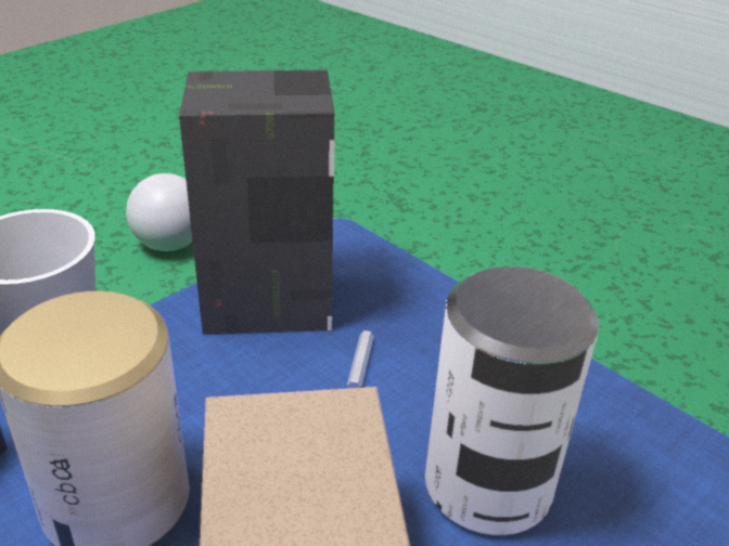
1. Roughly how much farther back than the can at [507, 397] is the box at [260, 198]?
1. 118 millimetres 2. 54 millimetres
1.
2. Has the ball at [161, 212] got more than 300 millimetres of space between it and the camera?
1. No 2. Yes
2.
3. For this image, determine the depth of the spot at pixel [280, 294].
1. 234 millimetres 2. 498 millimetres
2.
4. Could you work out the distance between the box at [260, 198] and the can at [507, 397]?
1. 422 millimetres 2. 193 millimetres
2.
5. How far is the spot at pixel [47, 281] from where the picture was taken?
1. 417 millimetres 2. 246 millimetres
1.
